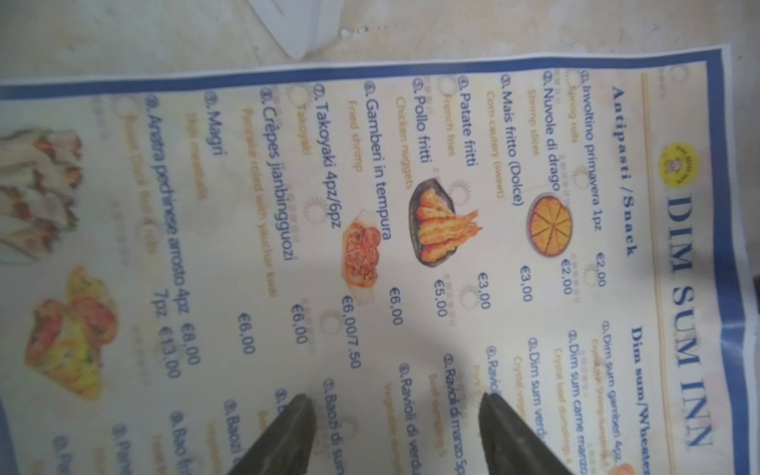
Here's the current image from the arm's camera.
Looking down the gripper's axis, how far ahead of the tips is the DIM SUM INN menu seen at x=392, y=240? 2.1 centimetres.
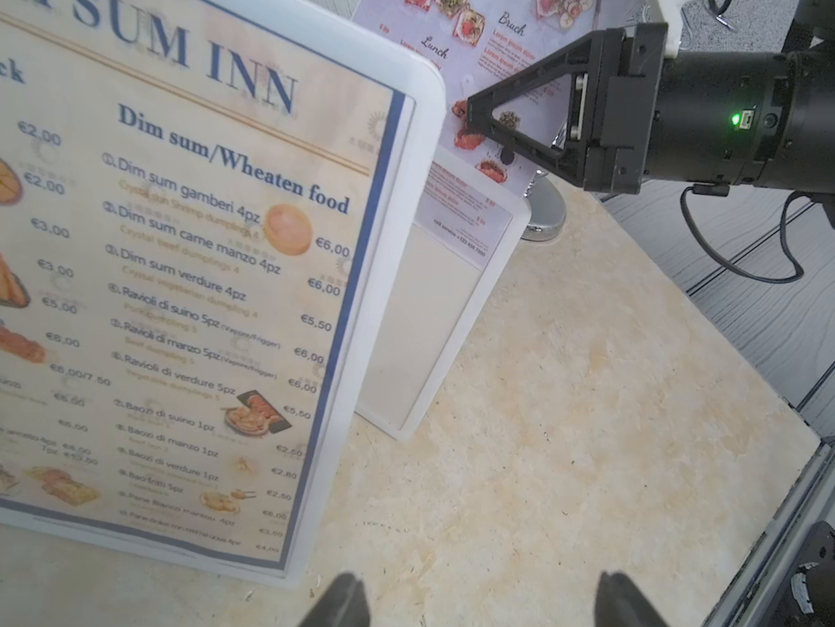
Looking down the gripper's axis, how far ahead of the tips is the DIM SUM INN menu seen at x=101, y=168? 10.7 centimetres.
